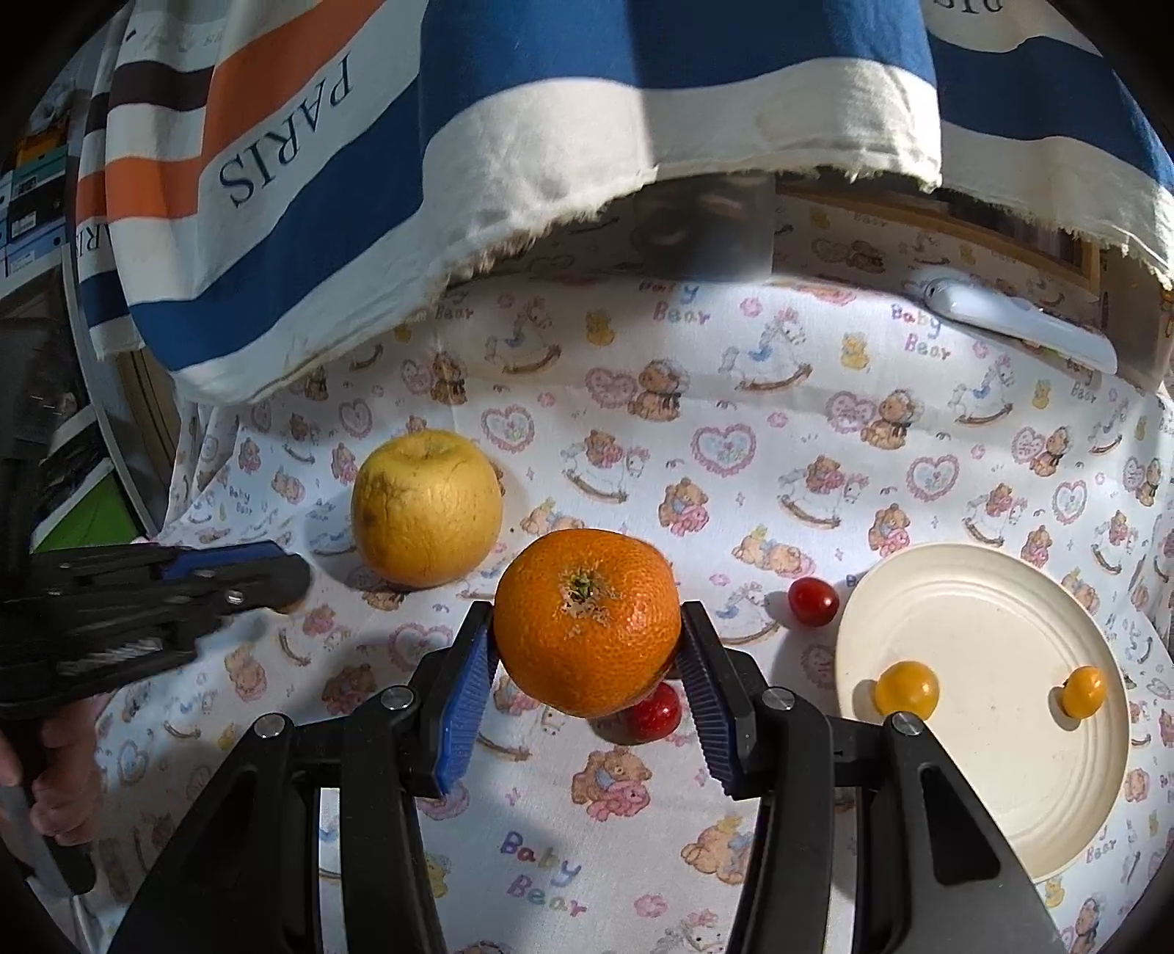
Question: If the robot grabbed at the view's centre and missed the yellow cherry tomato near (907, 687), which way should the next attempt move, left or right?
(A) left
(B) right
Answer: (B) right

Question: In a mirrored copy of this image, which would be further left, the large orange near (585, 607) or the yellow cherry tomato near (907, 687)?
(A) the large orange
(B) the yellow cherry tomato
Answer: (B) the yellow cherry tomato

